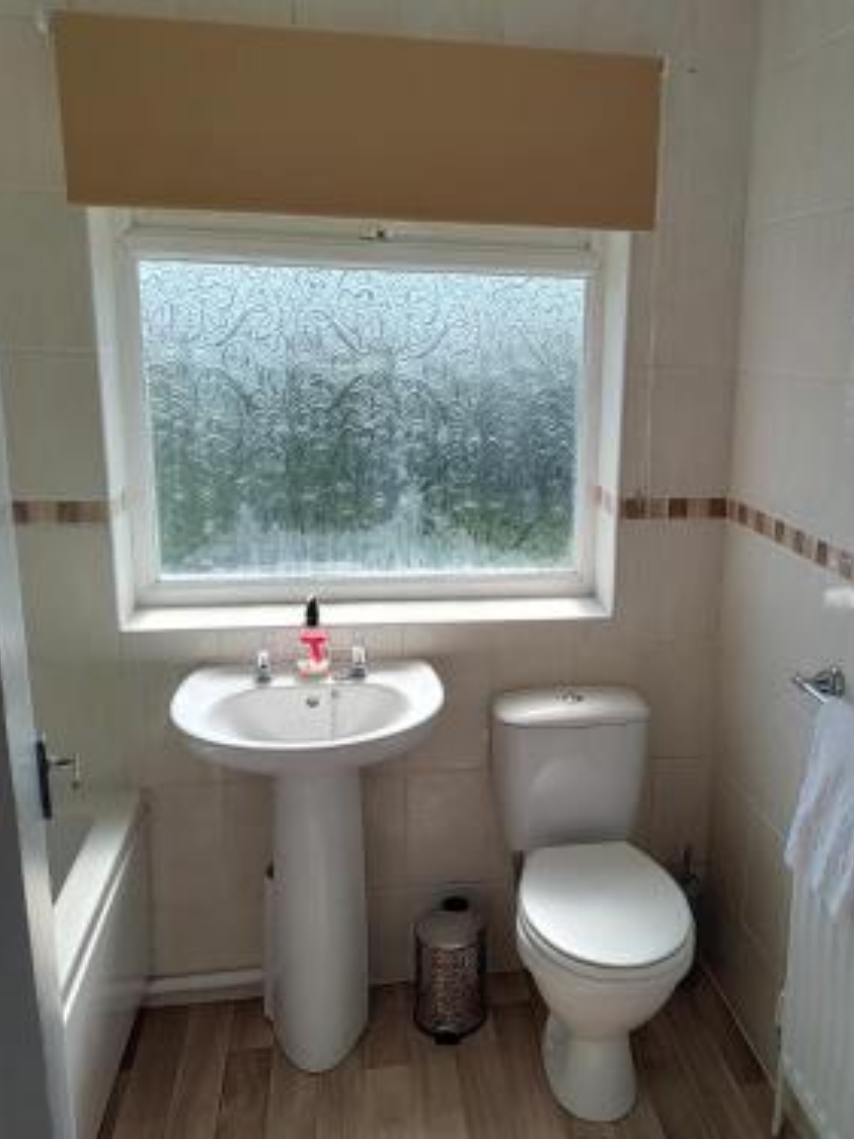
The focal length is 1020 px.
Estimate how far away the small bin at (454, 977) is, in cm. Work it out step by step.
Opposite edges: (450, 894), (450, 1042)
Physical size ≈ 34.5 cm
Apparent size = 1042 - 894 = 148 px
Depth = focal length × physical size / apparent size = 1020 × 34.5 / 148 = 237.8 cm
